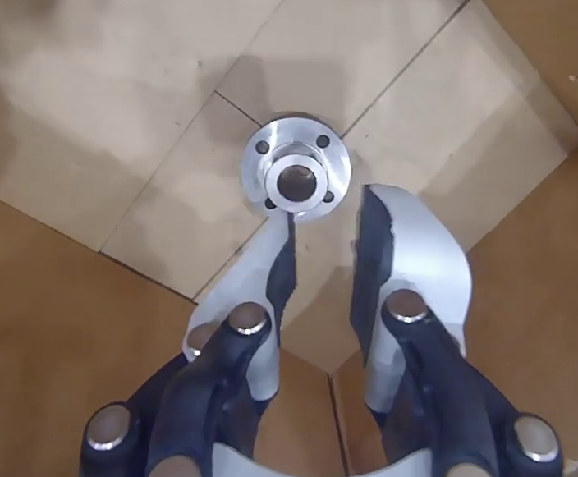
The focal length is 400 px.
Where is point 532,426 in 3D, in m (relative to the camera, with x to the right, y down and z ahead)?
(0.043, 0.034, 0.065)

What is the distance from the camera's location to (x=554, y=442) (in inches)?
2.51

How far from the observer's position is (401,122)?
0.194 metres

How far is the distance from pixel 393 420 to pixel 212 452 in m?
0.038

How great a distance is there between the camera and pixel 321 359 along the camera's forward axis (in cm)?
27.6

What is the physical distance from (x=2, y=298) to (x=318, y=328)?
166 mm

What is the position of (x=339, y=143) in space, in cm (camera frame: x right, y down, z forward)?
(2.3, -4.7, 19.1)

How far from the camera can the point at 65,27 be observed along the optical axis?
16.7 centimetres

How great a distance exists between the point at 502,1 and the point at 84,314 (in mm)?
231

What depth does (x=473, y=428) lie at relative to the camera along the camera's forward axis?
2.53 inches

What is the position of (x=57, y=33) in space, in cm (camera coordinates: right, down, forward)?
(-9.9, -8.6, 16.8)

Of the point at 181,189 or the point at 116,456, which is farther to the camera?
the point at 181,189

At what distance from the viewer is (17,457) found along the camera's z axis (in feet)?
0.433

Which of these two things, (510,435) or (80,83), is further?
(80,83)

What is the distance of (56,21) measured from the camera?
0.165 meters

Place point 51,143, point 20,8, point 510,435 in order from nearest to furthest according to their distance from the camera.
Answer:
point 510,435 < point 20,8 < point 51,143

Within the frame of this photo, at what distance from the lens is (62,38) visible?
0.554 feet

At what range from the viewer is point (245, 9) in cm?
16.6

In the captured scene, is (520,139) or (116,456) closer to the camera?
(116,456)

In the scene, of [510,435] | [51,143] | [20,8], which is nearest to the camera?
[510,435]

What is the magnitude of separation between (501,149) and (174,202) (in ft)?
0.588

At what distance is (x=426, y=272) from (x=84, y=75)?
0.169 meters
